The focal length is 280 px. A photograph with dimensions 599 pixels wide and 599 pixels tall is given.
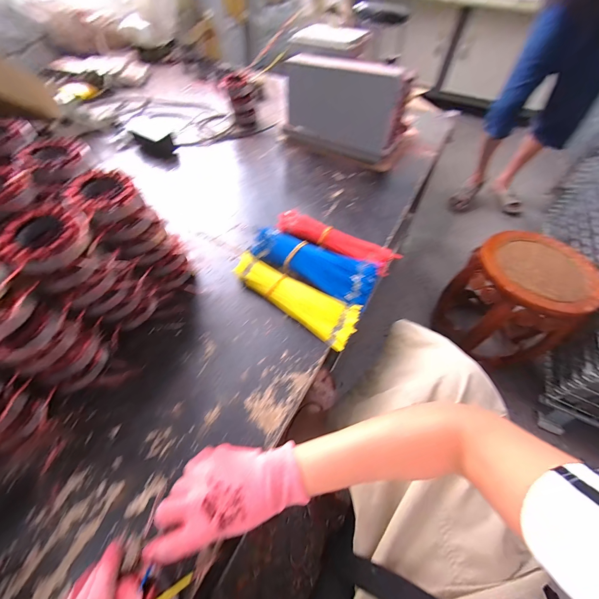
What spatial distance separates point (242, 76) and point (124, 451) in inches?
37.81

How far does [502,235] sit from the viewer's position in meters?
0.841

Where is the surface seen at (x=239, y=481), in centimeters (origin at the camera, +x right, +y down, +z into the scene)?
(-5.8, 17.7, 27.0)

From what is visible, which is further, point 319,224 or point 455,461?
point 319,224

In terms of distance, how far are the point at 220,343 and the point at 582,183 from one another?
147.0 centimetres

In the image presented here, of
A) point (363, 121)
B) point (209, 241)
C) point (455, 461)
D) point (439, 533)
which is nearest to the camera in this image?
point (455, 461)

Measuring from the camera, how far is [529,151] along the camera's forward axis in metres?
1.305

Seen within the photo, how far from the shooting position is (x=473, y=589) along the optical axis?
0.335 meters

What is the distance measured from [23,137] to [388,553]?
86.1 centimetres

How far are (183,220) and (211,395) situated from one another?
0.494m

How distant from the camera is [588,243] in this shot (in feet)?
2.986

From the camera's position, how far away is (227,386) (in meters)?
0.406

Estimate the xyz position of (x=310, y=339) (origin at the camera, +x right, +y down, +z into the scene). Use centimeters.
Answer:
(1.8, 6.4, 44.8)

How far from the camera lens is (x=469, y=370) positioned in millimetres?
429

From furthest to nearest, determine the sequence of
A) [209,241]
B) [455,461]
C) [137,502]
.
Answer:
[209,241], [137,502], [455,461]

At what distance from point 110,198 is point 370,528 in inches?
22.06

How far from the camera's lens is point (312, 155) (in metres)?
0.786

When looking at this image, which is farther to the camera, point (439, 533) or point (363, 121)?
point (363, 121)

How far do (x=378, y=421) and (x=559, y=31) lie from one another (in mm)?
1472

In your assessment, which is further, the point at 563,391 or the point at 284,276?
the point at 563,391

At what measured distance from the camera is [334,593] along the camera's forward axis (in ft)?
1.371

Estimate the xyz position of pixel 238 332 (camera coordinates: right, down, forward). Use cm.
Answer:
(-10.0, 5.5, 46.1)

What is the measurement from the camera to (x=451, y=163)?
178.5 centimetres
